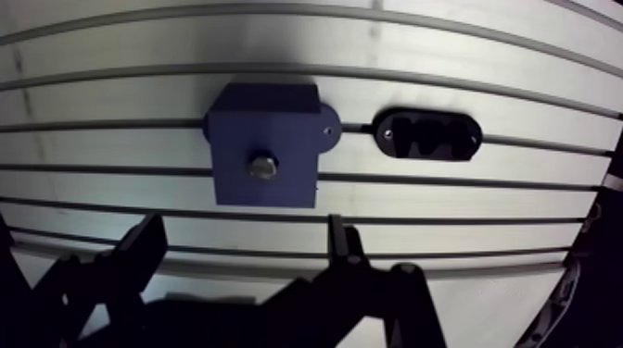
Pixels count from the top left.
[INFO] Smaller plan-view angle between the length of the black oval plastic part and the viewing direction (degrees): 90
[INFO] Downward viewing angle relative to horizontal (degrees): 60
